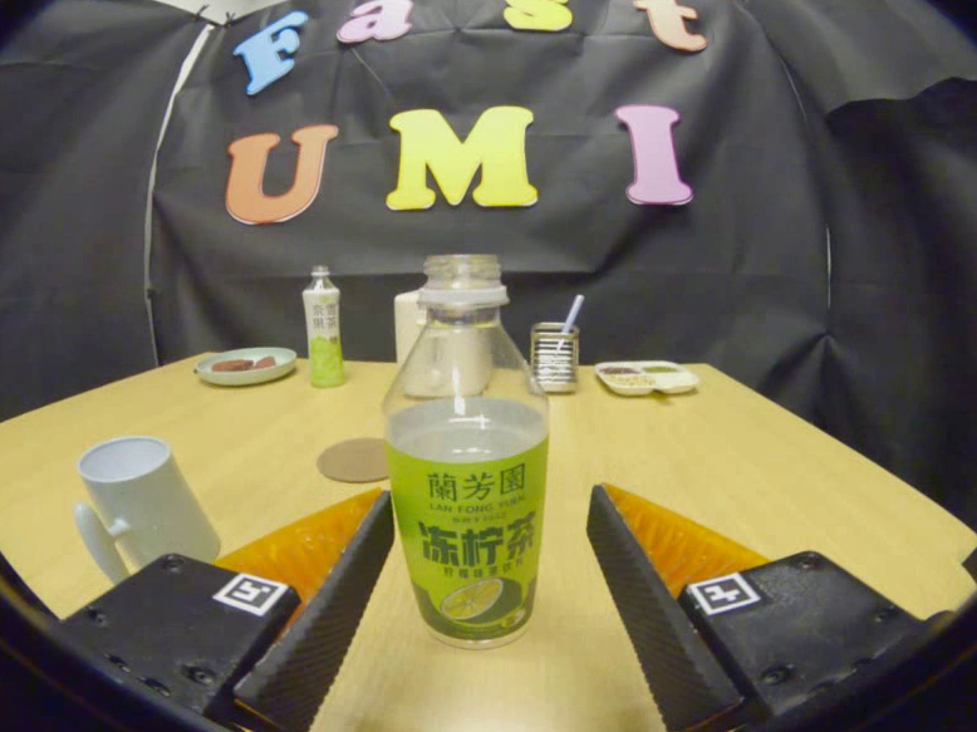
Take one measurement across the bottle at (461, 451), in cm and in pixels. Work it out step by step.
Physical span ≈ 5.3 cm
Opposite edges: (387, 454), (547, 448)
Apparent span = √((547 − 387)² + (454 − 448)²) = 160 px
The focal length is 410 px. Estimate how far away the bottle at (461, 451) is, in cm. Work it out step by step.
Distance from the camera = focal length × physical span / apparent span = 410 × 5.3 / 160 = 13.6 cm
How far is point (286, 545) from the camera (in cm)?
9.4
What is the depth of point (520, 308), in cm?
83.0
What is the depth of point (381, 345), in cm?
85.9
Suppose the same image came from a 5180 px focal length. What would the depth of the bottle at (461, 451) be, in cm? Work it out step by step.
Distance from the camera = focal length × physical span / apparent span = 5180 × 5.3 / 160 = 171.6 cm
